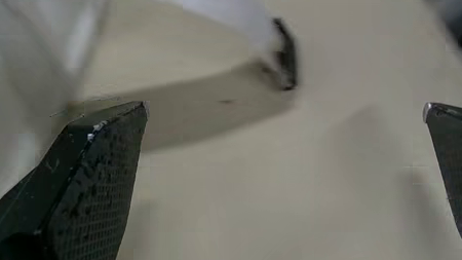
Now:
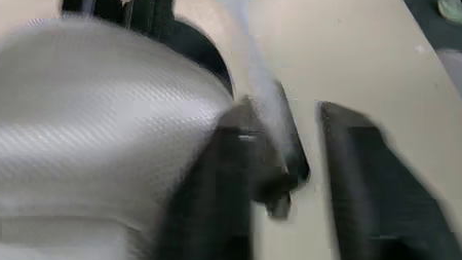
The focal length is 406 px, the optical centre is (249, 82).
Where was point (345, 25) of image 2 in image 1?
out of view
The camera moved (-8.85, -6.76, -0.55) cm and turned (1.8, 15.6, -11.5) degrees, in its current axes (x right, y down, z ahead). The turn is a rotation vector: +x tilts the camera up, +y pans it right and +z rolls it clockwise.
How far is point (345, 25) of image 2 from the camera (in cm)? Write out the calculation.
Match in image 1: out of view, so can't triangulate
Estimated depth ≈ 21.8 cm
